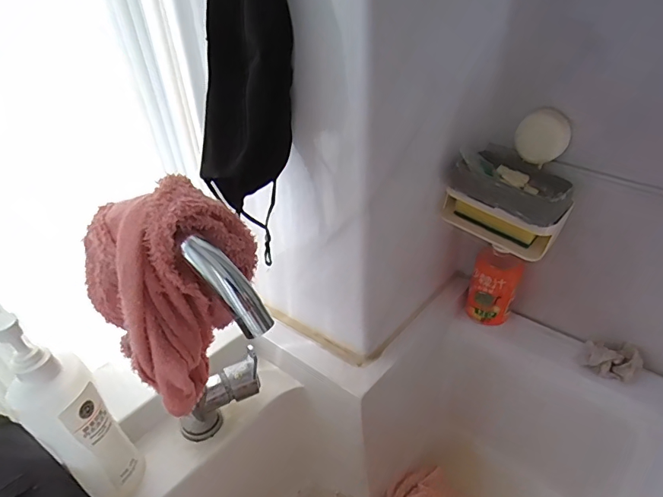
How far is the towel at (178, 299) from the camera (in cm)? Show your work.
Opposite edges: (177, 175), (177, 417)
True span ≈ 18.9 cm
Span in pixels = 417 − 175 = 242 px
Focal length ≈ 450 px
Distance = focal length × true span ÷ span in pixels = 450 × 18.9 ÷ 242 = 35.1 cm
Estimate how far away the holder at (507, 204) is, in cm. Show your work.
Opposite edges: (447, 168), (561, 230)
True span ≈ 15.1 cm
Span in pixels = √((561 − 447)² + (230 − 168)²) = 130 px
Distance = focal length × true span ÷ span in pixels = 450 × 15.1 ÷ 130 = 52.3 cm
